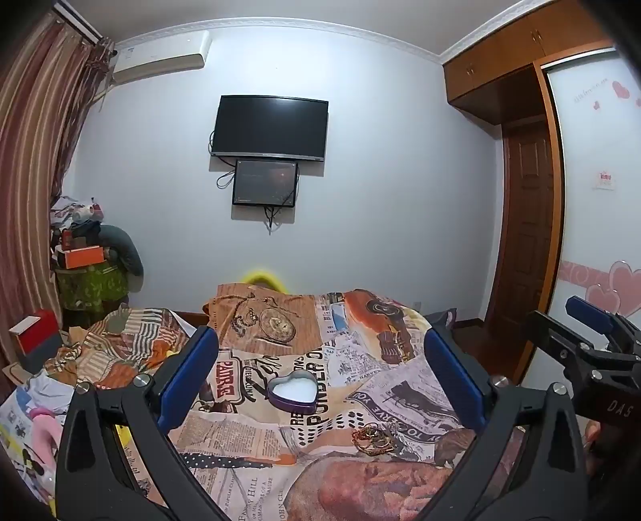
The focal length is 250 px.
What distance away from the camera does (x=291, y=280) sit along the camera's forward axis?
1671 millimetres

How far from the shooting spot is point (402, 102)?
1577 mm

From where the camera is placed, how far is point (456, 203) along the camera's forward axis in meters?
1.805

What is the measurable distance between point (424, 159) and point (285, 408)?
1878 mm

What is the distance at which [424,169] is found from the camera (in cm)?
170.1

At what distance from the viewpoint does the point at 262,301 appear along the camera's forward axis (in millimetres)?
831

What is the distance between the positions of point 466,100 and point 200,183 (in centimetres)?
218.0

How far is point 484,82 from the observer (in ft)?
3.732

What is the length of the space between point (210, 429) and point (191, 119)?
5.805ft

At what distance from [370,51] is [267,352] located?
217.3cm

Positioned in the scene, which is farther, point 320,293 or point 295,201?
point 320,293

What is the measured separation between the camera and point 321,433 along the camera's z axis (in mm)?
317

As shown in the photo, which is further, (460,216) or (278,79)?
(460,216)

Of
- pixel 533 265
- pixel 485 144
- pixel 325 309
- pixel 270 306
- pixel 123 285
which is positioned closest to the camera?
pixel 270 306

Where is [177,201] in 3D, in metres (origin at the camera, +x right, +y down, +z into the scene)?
(-0.969, -0.380, 1.424)

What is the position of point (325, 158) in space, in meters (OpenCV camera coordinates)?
(0.030, -0.671, 1.563)

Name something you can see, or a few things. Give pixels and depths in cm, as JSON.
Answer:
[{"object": "wall", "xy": [381, 200], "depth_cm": 168.3}]

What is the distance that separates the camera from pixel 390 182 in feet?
5.486
